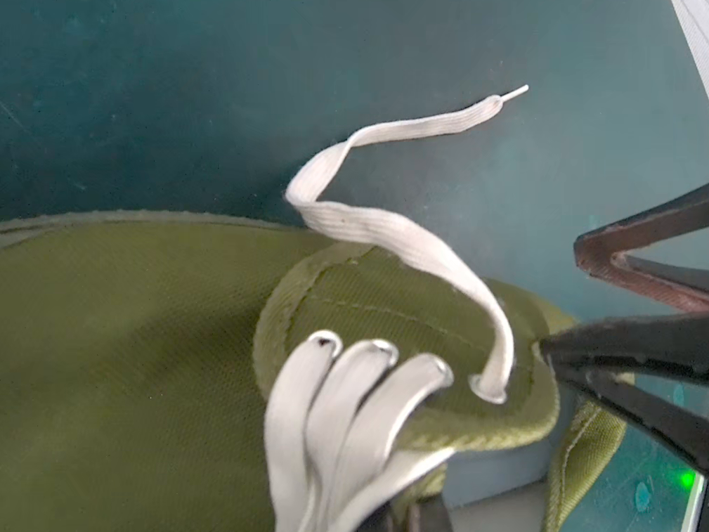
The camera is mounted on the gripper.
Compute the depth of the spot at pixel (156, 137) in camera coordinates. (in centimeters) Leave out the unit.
14.0
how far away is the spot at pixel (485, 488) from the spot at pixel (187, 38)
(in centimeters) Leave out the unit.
20.3
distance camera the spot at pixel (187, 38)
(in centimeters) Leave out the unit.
14.4
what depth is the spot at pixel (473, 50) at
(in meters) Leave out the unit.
0.211
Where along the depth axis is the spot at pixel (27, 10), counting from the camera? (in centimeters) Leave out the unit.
12.3
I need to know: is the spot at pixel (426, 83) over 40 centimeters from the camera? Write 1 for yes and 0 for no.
0
